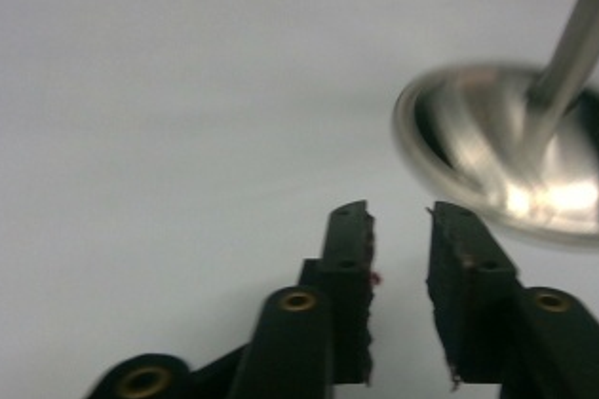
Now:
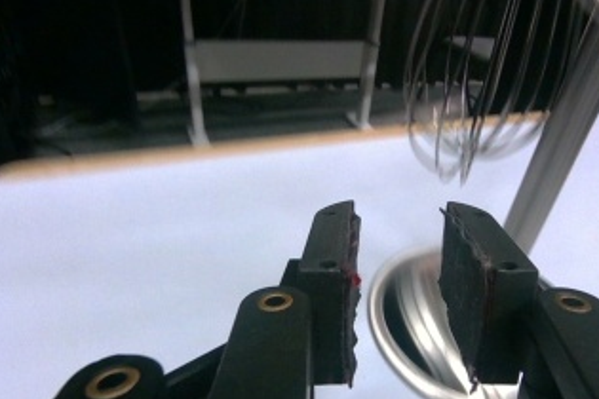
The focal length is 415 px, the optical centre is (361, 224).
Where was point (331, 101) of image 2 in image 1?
out of view
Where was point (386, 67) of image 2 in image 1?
out of view
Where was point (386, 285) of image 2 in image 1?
[419, 93]
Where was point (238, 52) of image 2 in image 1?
out of view
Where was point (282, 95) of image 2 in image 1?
out of view
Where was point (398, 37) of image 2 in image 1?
out of view
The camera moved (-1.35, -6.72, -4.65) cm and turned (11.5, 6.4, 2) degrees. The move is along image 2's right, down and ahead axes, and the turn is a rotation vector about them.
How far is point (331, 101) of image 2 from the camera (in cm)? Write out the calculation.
In image 1: out of view, so can't triangulate
Depth ≈ 213.1 cm
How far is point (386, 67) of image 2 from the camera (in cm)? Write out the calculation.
In image 1: out of view, so can't triangulate
Depth ≈ 223.7 cm
